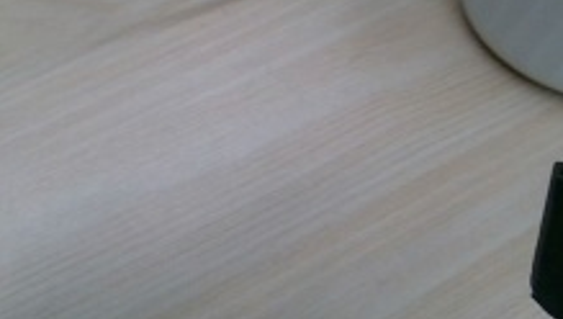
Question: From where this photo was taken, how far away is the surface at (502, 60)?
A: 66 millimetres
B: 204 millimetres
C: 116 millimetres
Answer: B

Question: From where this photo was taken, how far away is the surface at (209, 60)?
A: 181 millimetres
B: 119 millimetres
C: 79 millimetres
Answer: A

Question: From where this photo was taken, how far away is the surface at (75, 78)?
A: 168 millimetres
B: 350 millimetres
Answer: A

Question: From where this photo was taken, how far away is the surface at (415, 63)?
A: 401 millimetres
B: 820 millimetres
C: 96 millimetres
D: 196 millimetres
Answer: D

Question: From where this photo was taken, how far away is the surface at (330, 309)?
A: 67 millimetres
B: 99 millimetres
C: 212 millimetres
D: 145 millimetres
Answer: D

